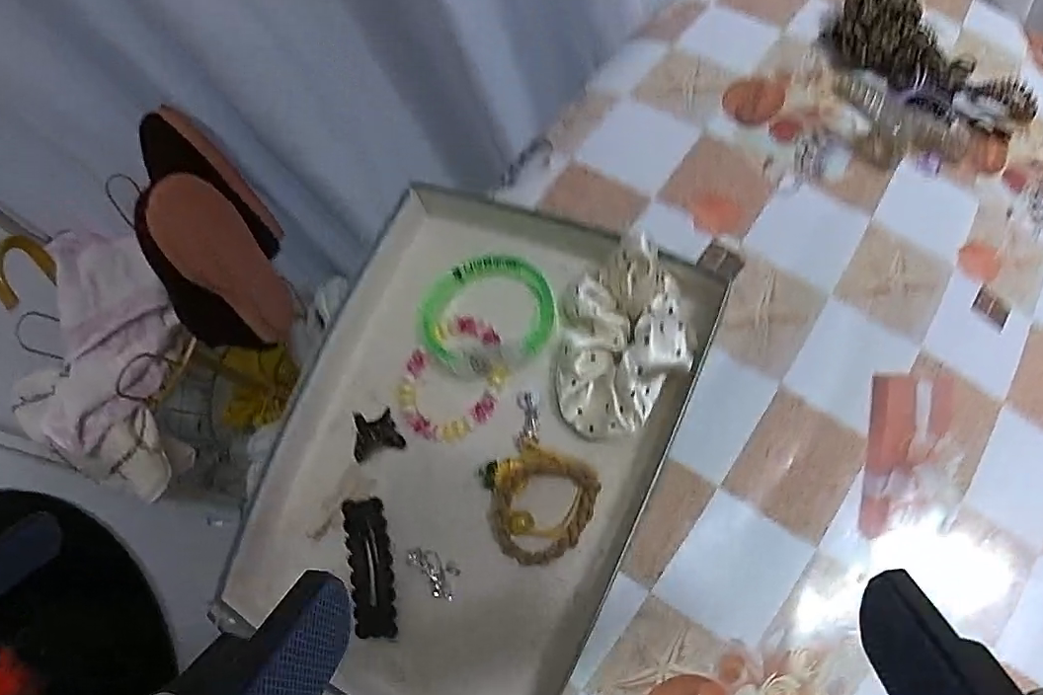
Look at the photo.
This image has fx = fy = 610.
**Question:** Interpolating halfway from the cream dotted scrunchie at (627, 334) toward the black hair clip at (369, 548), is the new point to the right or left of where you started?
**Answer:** left

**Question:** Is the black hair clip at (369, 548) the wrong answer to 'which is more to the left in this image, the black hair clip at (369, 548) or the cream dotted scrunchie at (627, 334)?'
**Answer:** no

